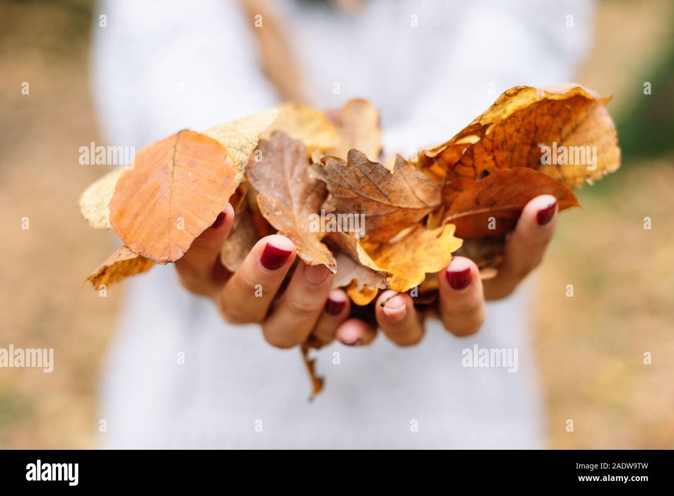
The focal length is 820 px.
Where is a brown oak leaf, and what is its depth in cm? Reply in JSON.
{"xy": [377, 193], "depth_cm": 45.0}
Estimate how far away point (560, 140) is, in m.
0.469
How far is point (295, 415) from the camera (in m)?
0.647
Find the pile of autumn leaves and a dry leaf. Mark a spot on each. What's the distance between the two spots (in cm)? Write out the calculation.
Pile of autumn leaves: pixel (351, 183), depth: about 44.6 cm
Dry leaf: pixel (528, 139), depth: about 45.8 cm
Gap across the image: about 10.3 cm
Depth gap = 45.8 - 44.6 = 1.2 cm
Distance = sqrt(gap across the image^2 + depth gap^2) = sqrt(10.3^2 + 1.2^2) = 10.4 cm
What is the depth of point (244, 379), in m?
0.647
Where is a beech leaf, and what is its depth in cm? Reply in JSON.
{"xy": [172, 194], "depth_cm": 42.0}
